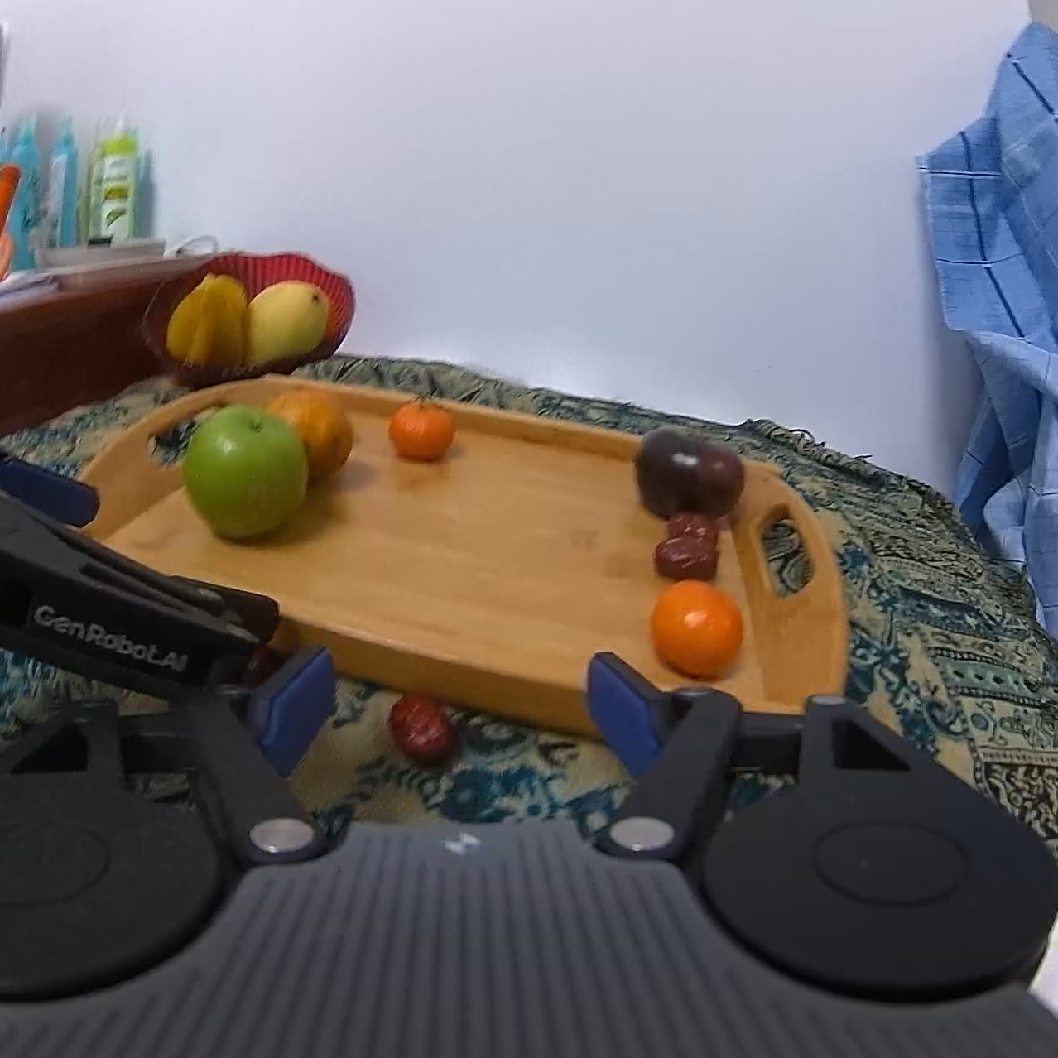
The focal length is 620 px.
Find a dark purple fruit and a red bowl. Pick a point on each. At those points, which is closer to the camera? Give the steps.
Dark purple fruit: pixel (685, 473), depth ≈ 31.9 cm
Red bowl: pixel (257, 271), depth ≈ 66.9 cm
Comparison: 31.9 < 66.9
Answer: dark purple fruit
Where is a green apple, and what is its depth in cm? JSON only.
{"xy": [244, 465], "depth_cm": 25.7}
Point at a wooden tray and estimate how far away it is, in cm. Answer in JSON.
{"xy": [473, 577], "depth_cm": 27.3}
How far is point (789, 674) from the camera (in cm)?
21.1
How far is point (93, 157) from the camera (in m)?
0.629
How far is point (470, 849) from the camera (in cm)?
5.5
